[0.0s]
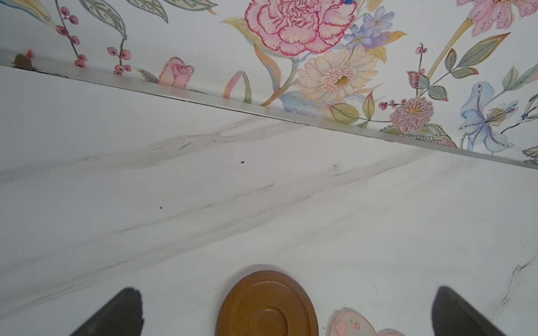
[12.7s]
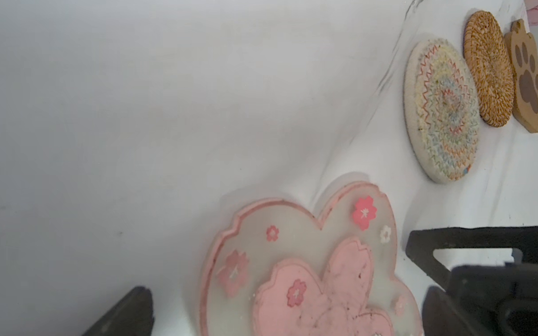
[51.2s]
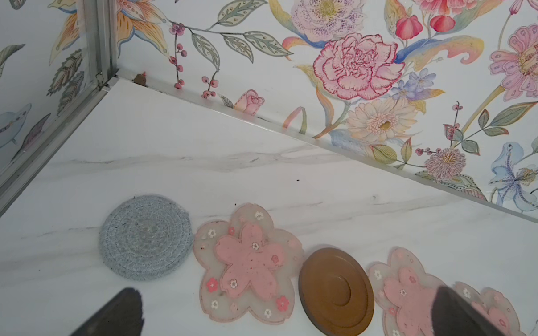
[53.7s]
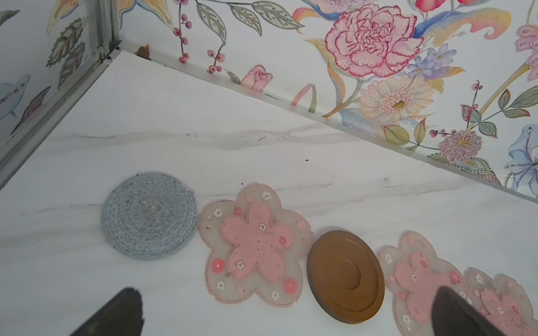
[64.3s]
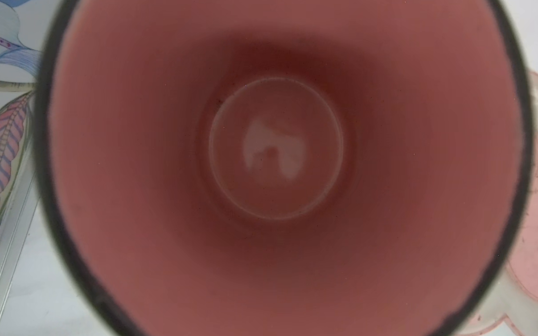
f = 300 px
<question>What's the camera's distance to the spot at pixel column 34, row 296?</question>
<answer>Approx. 21.5 centimetres</answer>
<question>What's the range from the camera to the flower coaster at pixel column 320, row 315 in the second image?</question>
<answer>Approx. 14.7 centimetres</answer>
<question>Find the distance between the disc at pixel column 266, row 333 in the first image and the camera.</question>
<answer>Approx. 33.1 centimetres</answer>
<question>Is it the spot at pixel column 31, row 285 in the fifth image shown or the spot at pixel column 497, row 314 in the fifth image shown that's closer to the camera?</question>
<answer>The spot at pixel column 497, row 314 in the fifth image shown</answer>
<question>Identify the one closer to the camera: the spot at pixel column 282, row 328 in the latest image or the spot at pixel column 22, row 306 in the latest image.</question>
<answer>The spot at pixel column 282, row 328 in the latest image</answer>
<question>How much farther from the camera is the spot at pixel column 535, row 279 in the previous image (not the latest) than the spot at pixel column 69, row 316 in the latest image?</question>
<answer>30.6 centimetres</answer>
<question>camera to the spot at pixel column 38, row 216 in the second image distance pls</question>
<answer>Approx. 8.9 centimetres</answer>
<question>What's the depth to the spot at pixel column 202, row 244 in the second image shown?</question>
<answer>Approx. 11.5 centimetres</answer>
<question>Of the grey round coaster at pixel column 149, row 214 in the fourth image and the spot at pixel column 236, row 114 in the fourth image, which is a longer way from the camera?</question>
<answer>The spot at pixel column 236, row 114 in the fourth image</answer>
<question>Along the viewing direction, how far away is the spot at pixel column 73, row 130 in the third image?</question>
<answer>Approx. 46.7 centimetres</answer>
